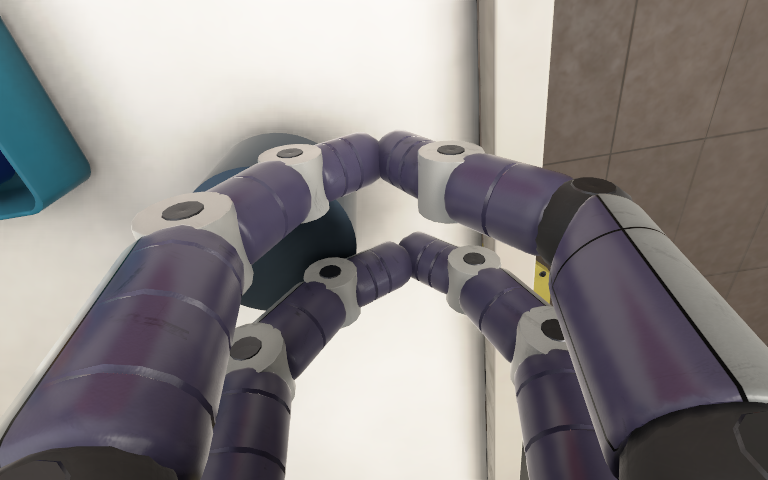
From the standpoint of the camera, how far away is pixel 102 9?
20.3cm

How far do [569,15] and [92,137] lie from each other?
116.1 cm

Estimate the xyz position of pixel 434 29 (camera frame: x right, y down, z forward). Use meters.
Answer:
(0.028, -0.119, 0.216)

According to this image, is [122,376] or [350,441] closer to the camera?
[122,376]

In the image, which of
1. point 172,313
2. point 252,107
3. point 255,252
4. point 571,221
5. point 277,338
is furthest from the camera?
point 252,107

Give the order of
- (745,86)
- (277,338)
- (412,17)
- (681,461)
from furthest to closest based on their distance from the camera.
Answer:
(745,86) → (412,17) → (277,338) → (681,461)

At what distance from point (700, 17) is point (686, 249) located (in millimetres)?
823

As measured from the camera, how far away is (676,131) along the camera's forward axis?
1.209 metres

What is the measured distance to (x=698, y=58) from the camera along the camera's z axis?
109.4 centimetres

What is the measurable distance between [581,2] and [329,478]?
47.62 inches

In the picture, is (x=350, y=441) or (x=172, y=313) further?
(x=350, y=441)

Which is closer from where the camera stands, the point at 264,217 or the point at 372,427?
the point at 264,217

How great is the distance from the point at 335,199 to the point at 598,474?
0.434 feet

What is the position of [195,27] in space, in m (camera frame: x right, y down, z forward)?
(-0.103, -0.116, 0.210)

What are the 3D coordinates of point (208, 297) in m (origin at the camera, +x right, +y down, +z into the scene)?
(-0.040, 0.013, 0.087)

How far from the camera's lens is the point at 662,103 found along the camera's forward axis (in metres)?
1.159

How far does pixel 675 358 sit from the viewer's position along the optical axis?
0.198ft

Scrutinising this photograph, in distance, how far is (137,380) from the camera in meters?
0.063

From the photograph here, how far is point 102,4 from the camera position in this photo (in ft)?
0.663

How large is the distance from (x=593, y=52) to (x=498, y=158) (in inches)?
46.79

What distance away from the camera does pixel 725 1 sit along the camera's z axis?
1020 mm

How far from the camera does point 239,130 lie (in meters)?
0.241

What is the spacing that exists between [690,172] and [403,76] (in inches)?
58.06
